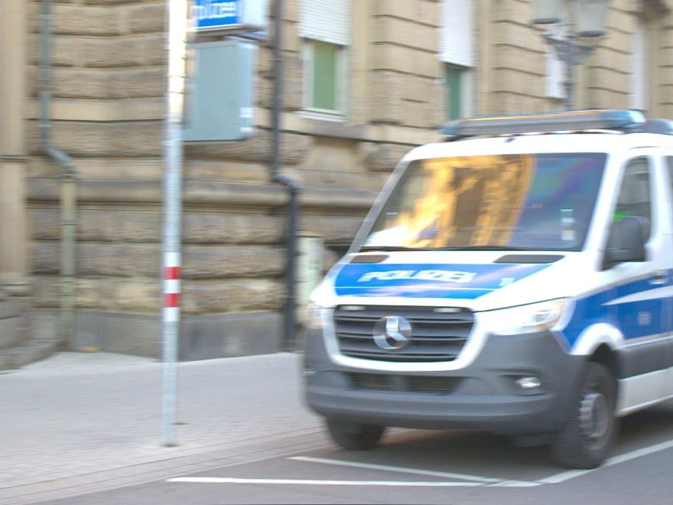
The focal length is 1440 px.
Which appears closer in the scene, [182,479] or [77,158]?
[182,479]

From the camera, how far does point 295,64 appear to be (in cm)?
1763

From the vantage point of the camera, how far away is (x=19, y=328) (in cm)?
1511

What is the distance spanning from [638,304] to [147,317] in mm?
7796

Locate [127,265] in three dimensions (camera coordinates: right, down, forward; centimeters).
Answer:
(-239, 15, 1644)

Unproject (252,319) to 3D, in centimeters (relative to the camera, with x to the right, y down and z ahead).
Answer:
(-97, 76, 1660)

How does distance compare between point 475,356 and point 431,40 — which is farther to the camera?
point 431,40

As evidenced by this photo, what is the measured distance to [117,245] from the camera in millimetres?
16695

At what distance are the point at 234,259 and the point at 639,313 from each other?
24.0 feet

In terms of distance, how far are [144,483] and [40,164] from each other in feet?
26.8

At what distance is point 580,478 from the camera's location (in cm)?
924

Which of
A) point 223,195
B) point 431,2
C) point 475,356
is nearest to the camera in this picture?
point 475,356

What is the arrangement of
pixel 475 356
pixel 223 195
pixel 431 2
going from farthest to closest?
1. pixel 431 2
2. pixel 223 195
3. pixel 475 356

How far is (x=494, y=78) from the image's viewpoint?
74.4 ft

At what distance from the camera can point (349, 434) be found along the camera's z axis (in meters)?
9.99

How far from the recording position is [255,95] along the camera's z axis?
1491cm

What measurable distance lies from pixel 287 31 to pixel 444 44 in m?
3.87

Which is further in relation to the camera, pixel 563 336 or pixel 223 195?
pixel 223 195

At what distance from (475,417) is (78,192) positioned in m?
8.72

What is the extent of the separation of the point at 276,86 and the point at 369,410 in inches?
343

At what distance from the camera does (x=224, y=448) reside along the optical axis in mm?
10465

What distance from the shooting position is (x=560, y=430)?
8922mm

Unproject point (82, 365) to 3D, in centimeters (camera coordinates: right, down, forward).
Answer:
(-266, 118, 1509)
